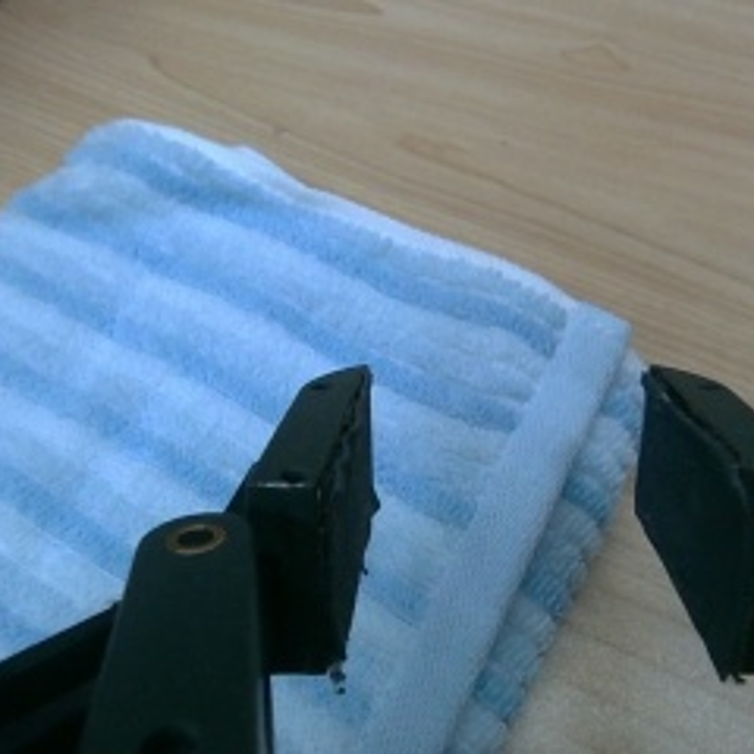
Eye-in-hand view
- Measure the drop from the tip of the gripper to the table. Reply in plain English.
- The fingertips are 32 mm off the table.
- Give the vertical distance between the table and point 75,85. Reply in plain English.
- Measured up from the table, point 75,85 is at 0 mm.
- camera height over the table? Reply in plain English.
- The camera is 132 mm above the table.
